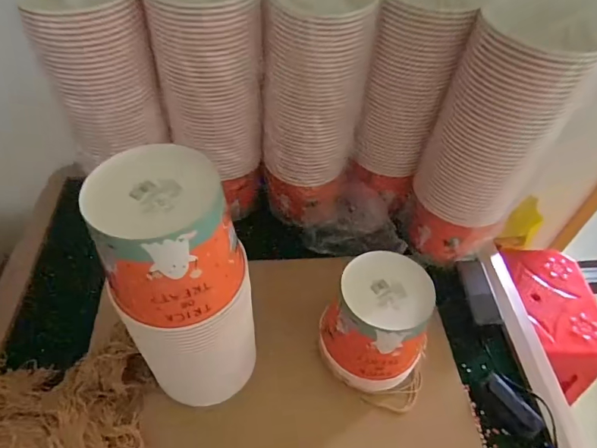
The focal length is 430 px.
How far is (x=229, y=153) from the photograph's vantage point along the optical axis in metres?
0.738

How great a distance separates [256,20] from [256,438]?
61.2 centimetres

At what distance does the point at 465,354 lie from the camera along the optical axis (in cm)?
72.0

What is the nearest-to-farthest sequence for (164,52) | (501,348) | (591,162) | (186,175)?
(186,175), (164,52), (501,348), (591,162)

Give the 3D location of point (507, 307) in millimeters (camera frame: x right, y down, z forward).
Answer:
(371, 148, 766)

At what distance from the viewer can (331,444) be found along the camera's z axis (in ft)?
2.039

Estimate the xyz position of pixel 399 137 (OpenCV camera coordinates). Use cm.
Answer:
(17.4, -14.8, 76.0)

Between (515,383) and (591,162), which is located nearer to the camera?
(515,383)

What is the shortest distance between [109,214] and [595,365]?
103.9cm

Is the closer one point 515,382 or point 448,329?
point 515,382

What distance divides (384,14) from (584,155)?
40.53 inches

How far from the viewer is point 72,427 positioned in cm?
55.9

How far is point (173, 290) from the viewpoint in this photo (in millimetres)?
419

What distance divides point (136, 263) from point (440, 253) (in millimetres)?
568

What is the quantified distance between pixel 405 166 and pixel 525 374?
15.62 inches

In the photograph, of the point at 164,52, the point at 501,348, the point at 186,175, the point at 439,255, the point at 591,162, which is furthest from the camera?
the point at 591,162

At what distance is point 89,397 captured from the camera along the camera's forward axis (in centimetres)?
59.5

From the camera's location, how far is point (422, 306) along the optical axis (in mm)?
592

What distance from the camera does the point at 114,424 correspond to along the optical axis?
584 mm

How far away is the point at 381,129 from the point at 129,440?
0.626m

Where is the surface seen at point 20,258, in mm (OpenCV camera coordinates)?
(-492, 61, 752)

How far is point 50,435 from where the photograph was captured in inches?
21.42

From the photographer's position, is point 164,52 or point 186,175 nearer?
point 186,175
